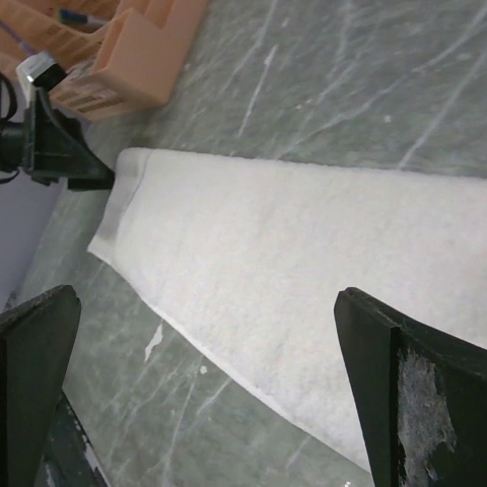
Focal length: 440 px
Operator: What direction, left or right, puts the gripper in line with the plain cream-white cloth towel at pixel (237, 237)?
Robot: right
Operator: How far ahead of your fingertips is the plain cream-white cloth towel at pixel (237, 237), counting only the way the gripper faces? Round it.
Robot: 15 cm
